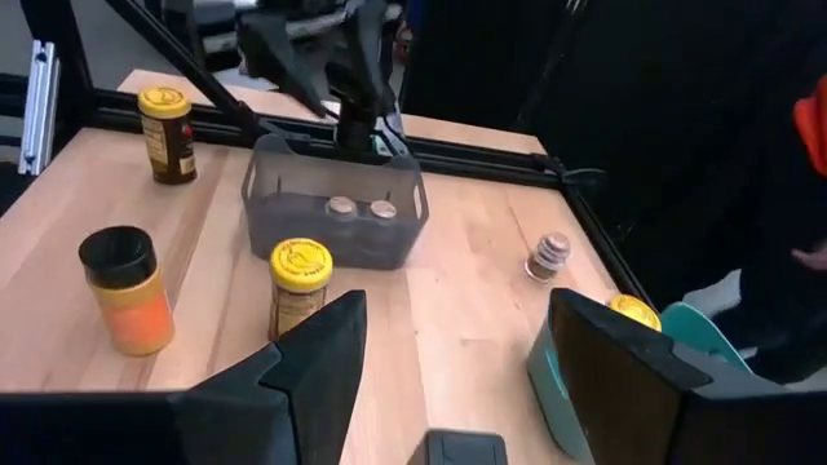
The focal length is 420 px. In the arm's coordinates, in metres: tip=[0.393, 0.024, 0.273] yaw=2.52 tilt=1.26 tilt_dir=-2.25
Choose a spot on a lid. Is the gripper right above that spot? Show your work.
Lid: at (300, 257)
Spot straight below the gripper: below the picture
Error right in the picture ≈ -0.073 m
Error up in the picture ≈ 0.174 m
Picture right, in the arm's axes = (cos(yaw), sin(yaw)) = (cos(2.52), sin(2.52)) = (-0.813, 0.582)
Picture up, in the arm's axes = (-sin(yaw), cos(yaw)) = (-0.582, -0.813)
Move = error right * picture right + error up * picture up = -0.073 * (-0.813, 0.582) + 0.174 * (-0.582, -0.813) = (-0.042, -0.184) m
Goal = tip + move = (0.393, 0.024) + (-0.042, -0.184) = (0.351, -0.160) m
Length of the move = sqrt((-0.042)^2 + (-0.184)^2) = 0.189 m
Lined up (within 0.02 m)? 0.189 >= 0.02, so no
